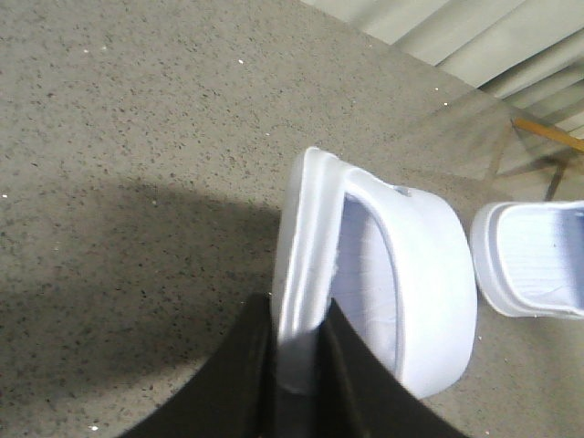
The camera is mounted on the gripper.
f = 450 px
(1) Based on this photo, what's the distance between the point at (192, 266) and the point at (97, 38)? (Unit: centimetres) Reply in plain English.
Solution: The straight-line distance between the point at (192, 266) and the point at (97, 38) is 15.8 centimetres.
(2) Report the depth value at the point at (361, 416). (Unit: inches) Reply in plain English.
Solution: The point at (361, 416) lies at roughly 2.6 inches from the camera.
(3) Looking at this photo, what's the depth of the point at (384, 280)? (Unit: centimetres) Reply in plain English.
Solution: Measured from the camera, the point at (384, 280) is 18.2 centimetres away.
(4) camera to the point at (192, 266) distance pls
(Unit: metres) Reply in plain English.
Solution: Relative to the camera, the point at (192, 266) sits at a depth of 0.275 metres.
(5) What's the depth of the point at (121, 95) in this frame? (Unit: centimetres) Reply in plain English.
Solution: Along the camera's viewing axis, the point at (121, 95) is 28.6 centimetres out.
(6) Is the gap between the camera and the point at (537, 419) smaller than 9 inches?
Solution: no
